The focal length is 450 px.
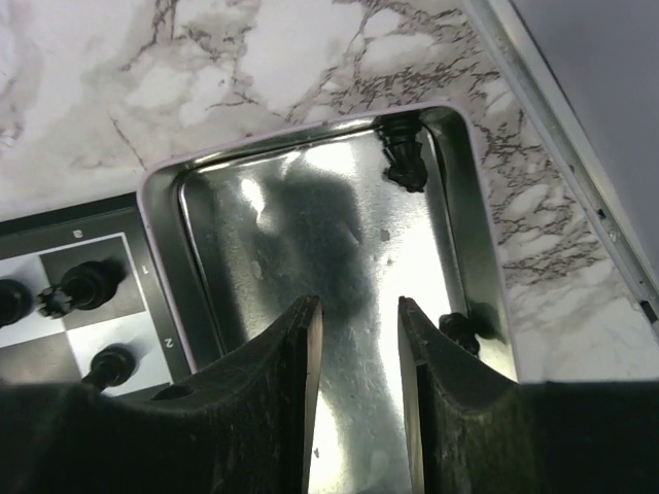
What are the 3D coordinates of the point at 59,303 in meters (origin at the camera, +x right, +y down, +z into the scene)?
(-0.092, 0.019, 0.161)

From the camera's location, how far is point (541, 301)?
212 mm

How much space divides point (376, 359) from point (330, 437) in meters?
0.044

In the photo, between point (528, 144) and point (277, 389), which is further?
point (528, 144)

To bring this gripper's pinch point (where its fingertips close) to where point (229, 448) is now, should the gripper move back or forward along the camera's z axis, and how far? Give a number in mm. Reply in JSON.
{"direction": "back", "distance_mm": 90}

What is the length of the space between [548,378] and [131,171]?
22.0cm

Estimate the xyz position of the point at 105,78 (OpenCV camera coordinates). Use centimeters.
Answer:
(-9.1, -6.9, 19.1)

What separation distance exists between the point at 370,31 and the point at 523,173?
0.312ft

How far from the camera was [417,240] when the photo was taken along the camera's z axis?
0.204m

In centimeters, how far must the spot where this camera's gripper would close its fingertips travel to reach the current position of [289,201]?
7.0

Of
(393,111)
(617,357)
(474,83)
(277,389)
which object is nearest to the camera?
(277,389)

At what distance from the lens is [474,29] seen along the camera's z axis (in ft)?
0.637

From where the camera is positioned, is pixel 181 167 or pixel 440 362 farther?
pixel 181 167

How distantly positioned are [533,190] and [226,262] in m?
0.147

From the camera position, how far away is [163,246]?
7.22 inches

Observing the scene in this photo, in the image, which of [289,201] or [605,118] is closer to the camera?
[289,201]

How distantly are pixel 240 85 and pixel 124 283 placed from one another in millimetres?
94

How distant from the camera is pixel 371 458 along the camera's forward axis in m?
0.217

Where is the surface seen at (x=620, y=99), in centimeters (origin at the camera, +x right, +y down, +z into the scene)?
(14.6, -7.5, 21.1)

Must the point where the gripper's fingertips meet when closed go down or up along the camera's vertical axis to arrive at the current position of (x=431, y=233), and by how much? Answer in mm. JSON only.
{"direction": "up", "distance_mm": 26}

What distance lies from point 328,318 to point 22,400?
174 millimetres

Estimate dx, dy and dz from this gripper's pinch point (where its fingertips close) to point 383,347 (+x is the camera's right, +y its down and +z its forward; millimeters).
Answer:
(16, 28, 61)

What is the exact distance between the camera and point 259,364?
3.56 inches

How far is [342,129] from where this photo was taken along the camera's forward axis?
0.634 feet

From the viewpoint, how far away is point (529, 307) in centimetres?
21.3

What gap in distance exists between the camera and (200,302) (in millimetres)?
199

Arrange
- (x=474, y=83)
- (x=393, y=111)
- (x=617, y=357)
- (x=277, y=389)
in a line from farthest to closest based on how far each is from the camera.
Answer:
(x=617, y=357) → (x=474, y=83) → (x=393, y=111) → (x=277, y=389)
